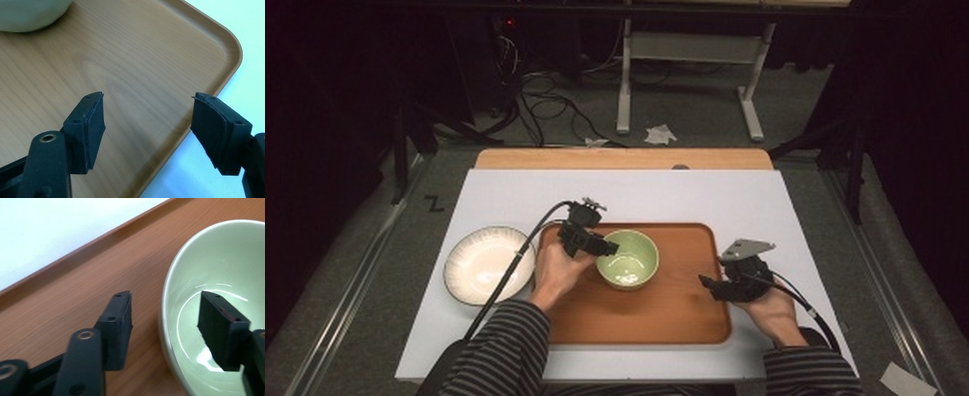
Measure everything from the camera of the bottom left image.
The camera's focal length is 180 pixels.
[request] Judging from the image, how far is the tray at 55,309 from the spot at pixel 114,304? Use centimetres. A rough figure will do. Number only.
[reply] 7
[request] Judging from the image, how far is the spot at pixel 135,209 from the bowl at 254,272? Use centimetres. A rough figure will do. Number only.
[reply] 12
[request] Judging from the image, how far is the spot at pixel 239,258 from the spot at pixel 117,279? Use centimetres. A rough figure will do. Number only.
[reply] 10
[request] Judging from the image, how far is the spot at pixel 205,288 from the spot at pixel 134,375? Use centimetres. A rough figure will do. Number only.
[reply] 9
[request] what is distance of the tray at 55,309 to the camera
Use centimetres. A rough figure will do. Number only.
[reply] 14
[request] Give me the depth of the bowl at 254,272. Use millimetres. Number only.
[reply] 131
